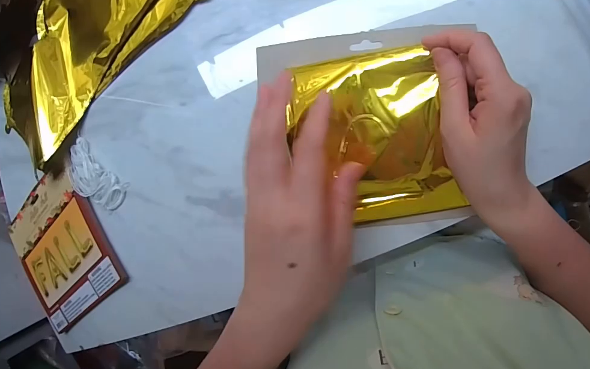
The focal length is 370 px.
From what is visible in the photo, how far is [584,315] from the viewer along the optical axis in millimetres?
234

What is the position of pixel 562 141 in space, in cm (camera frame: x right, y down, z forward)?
(22.5, -3.6, 25.2)

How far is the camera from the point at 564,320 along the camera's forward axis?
0.205 metres

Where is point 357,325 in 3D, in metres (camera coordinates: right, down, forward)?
(0.045, 0.110, 0.271)

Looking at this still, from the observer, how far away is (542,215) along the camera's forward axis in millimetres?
233

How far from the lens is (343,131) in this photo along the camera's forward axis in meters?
0.288

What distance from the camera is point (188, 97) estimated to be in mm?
331

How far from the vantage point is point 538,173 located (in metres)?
0.262

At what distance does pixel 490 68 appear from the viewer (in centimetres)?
20.3

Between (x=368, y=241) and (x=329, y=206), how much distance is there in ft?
0.264

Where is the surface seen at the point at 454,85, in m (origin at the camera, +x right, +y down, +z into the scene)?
(0.108, -0.069, 0.231)

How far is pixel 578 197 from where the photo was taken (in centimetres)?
50.4

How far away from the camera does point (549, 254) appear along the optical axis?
23.5 cm
